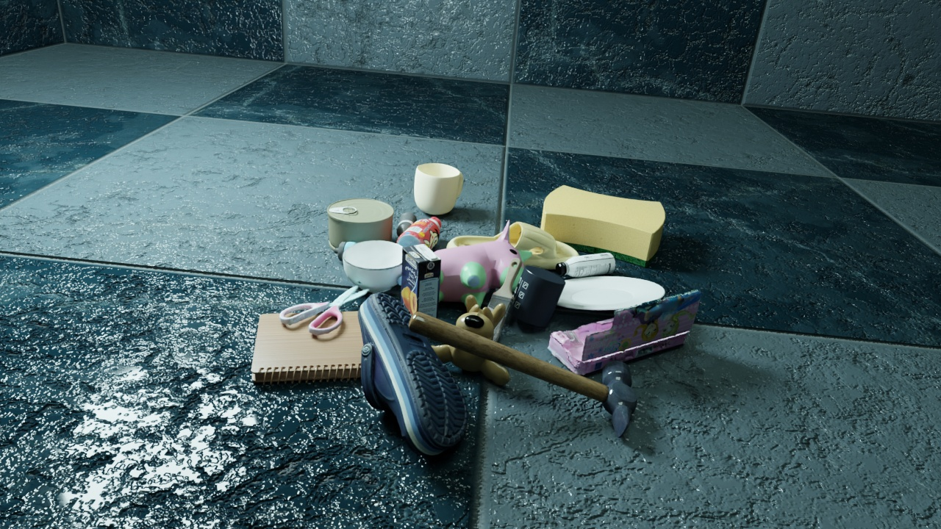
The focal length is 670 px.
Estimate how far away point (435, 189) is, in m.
1.458
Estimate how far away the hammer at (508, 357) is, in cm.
89.6
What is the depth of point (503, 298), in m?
1.069
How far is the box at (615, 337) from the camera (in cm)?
103.6
